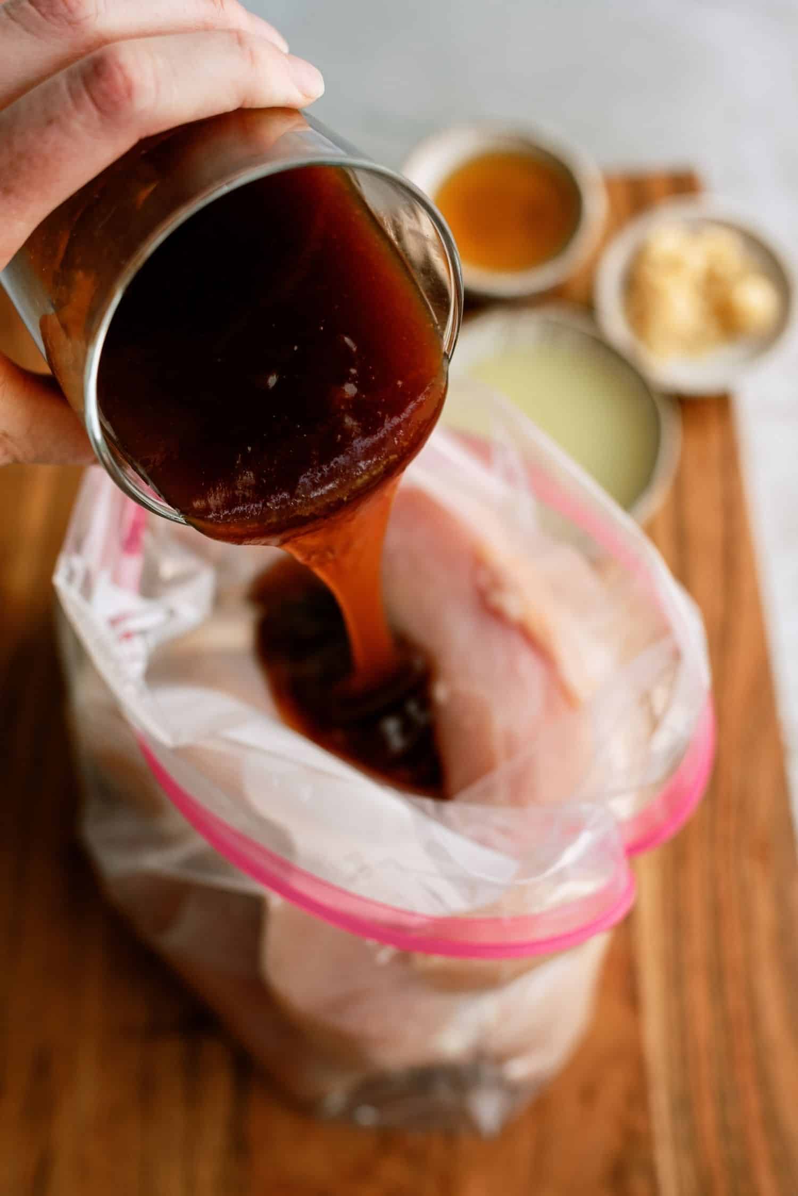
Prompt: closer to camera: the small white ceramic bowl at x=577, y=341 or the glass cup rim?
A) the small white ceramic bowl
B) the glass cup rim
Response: B

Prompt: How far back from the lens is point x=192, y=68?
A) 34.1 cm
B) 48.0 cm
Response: A

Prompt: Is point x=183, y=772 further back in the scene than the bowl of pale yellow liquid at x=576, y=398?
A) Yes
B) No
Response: B

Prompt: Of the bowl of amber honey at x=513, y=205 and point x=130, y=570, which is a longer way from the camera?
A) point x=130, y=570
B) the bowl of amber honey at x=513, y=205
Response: B

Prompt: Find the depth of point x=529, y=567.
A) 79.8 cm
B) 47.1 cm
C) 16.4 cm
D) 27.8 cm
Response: B

